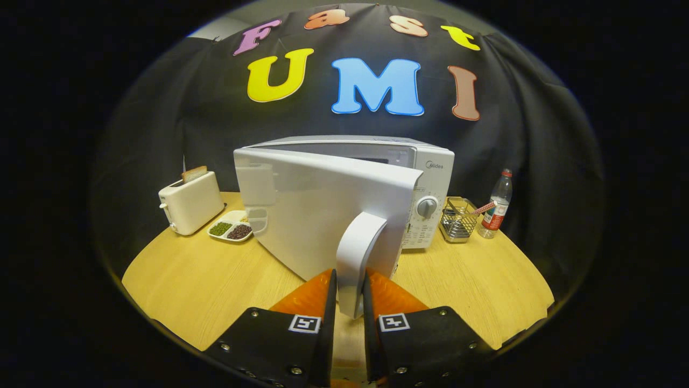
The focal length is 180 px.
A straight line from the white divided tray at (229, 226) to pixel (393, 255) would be 0.483 m long.
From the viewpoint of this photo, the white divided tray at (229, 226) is 0.420 m away.
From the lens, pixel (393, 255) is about 0.126 m away.
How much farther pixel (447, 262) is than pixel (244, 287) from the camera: 0.068 m.
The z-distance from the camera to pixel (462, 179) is 0.602 m.
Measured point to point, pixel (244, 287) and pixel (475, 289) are 0.431 m apart.
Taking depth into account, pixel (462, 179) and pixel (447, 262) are 0.458 m apart.
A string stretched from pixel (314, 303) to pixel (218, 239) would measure 0.436 m.
